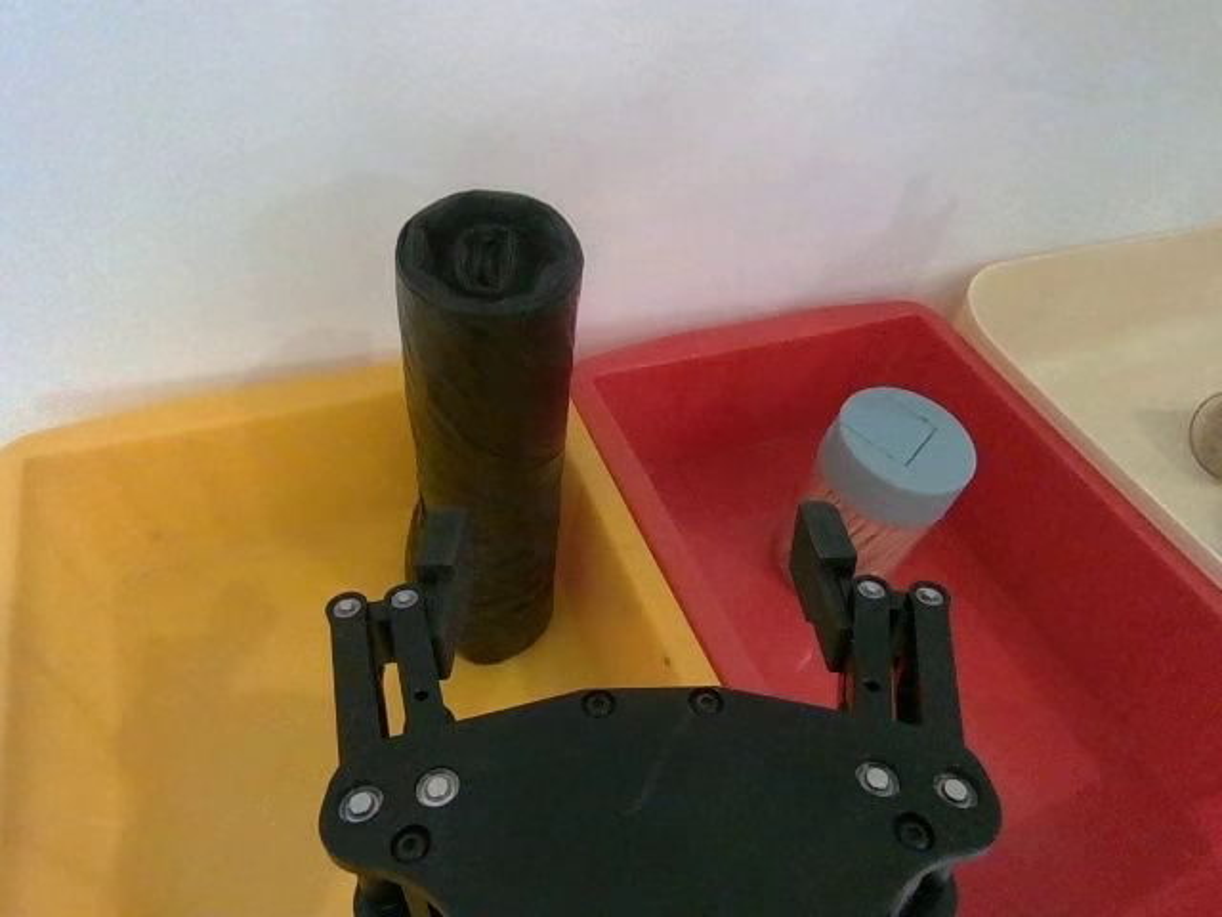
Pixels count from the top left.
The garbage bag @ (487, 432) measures 4.1 centimeters across.
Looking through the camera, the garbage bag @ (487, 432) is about 18.8 centimeters away.
